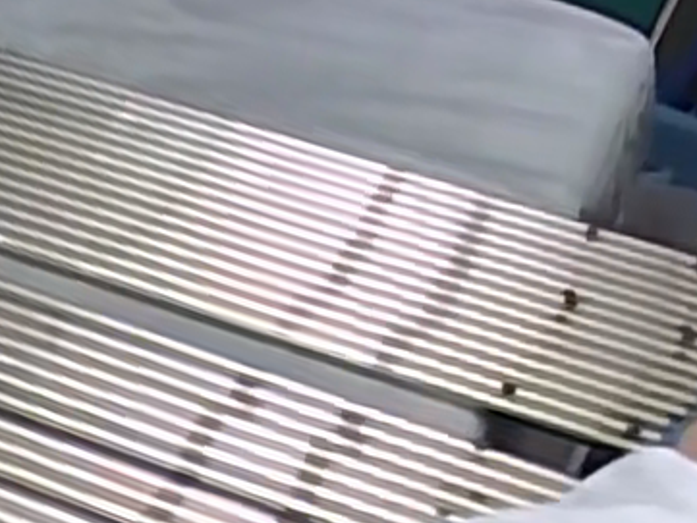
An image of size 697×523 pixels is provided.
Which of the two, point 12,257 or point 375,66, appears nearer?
point 12,257

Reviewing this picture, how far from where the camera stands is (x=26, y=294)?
391 mm

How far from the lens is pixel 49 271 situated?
40.2 cm

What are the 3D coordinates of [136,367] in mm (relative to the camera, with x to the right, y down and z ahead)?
(-57, 29, 375)

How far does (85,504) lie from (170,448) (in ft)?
0.090

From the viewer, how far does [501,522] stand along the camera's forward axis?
321 mm

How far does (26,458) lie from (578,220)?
0.636ft

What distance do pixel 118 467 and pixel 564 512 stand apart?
0.367ft

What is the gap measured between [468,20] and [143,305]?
19.0cm

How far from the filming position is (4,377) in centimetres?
36.8

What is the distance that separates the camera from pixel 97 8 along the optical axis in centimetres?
50.0

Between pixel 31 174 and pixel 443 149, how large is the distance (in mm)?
137

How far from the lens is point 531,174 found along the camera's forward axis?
463mm

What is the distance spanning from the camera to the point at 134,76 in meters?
0.474

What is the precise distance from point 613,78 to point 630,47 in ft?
0.053

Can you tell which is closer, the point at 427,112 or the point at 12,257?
the point at 12,257

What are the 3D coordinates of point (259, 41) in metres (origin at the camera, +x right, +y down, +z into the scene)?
(-0.032, -0.079, 0.500)

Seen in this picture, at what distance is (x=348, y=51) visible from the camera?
50.2cm

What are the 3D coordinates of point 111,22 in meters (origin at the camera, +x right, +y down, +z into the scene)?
(-0.085, -0.086, 0.496)

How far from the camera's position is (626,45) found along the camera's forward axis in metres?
0.533
